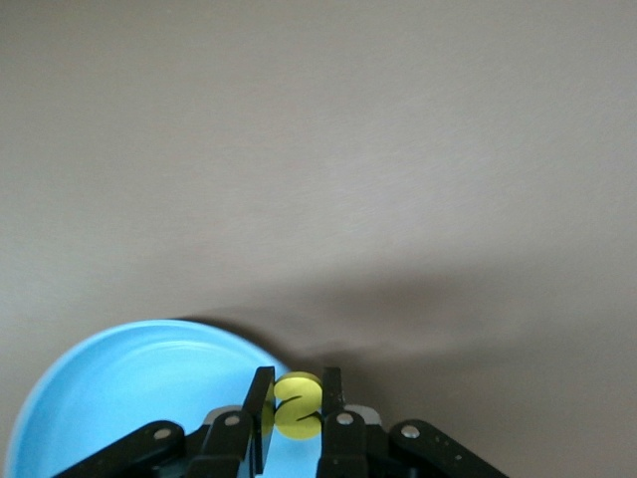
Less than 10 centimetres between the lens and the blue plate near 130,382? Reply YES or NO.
NO
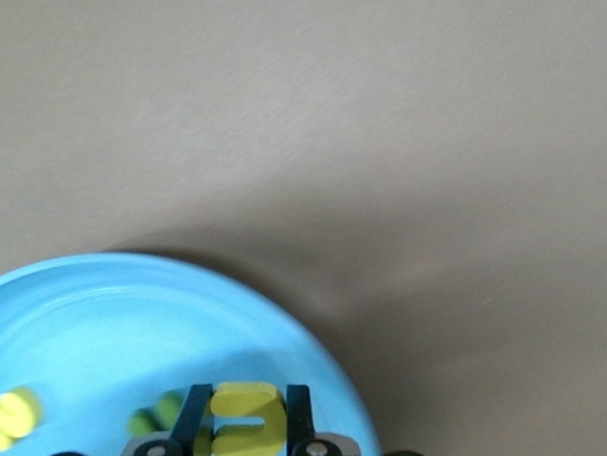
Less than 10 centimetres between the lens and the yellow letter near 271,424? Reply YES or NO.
NO
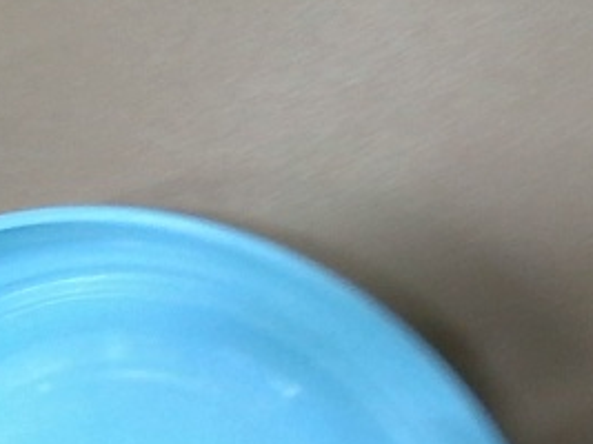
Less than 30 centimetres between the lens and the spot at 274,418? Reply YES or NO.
YES
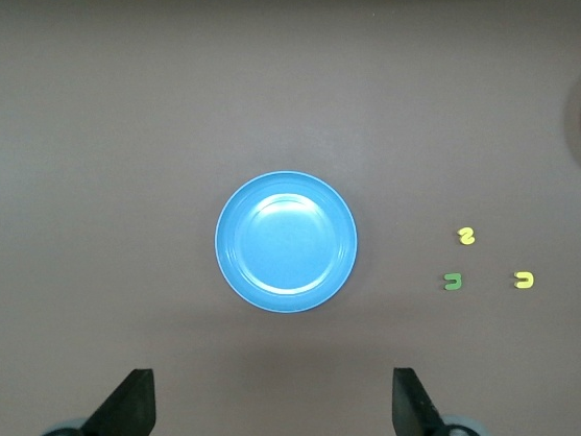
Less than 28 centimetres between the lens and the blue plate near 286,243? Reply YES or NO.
NO
